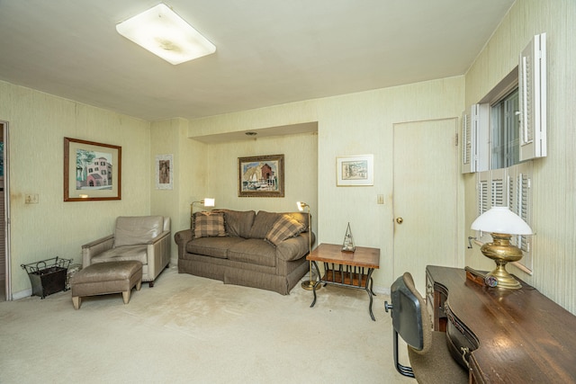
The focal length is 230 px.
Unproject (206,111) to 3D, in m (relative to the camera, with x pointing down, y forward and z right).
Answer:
(-1.28, 3.76, -1.31)

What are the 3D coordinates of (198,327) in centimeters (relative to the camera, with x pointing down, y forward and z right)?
(128, 220, -84)

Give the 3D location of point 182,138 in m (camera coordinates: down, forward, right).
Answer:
(-0.94, 4.08, -1.84)

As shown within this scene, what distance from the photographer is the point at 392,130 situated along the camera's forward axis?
288 cm

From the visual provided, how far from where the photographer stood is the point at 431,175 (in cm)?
273

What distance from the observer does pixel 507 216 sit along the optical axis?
4.28ft

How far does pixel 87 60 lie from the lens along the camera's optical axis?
7.32 ft

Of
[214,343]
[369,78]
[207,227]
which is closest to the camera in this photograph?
[214,343]

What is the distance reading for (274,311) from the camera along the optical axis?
2.50m

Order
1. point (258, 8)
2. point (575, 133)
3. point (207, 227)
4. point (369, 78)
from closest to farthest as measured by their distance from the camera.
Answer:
1. point (575, 133)
2. point (258, 8)
3. point (369, 78)
4. point (207, 227)

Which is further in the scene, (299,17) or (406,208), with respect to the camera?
(406,208)

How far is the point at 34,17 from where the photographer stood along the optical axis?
5.44ft

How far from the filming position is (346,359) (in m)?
1.79

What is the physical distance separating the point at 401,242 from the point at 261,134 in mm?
2680

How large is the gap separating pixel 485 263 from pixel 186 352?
2.59 metres

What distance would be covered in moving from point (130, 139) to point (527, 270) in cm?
508

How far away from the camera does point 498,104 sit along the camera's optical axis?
2.06 m

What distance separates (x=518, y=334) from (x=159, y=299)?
3141mm

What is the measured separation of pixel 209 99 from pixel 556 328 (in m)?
3.64

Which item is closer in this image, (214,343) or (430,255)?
(214,343)

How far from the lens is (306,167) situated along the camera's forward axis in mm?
3895

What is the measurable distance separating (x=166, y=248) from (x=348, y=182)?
3014 millimetres

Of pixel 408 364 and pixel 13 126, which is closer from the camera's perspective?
pixel 408 364
